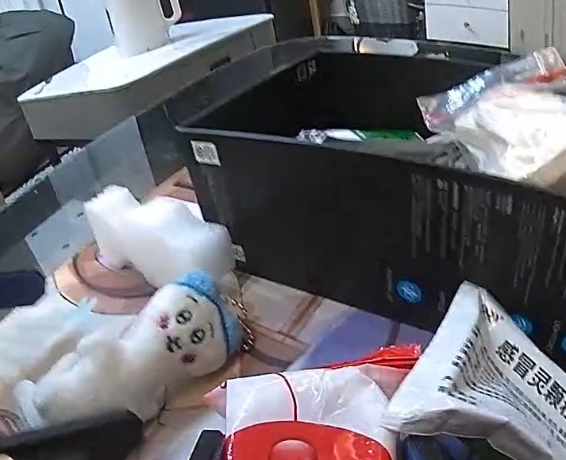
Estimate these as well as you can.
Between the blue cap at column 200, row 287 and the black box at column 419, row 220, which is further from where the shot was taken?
The more distant is the blue cap.
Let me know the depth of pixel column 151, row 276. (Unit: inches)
The depth is 8.9 in.
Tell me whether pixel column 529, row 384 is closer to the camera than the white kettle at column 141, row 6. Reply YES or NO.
YES
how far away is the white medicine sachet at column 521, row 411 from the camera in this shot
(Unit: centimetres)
Around 11.3 cm.
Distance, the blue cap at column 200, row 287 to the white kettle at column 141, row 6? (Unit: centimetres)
They're about 126.1 cm apart.
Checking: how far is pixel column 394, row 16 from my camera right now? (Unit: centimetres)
Pixel column 394, row 16 sits about 193.8 cm away.
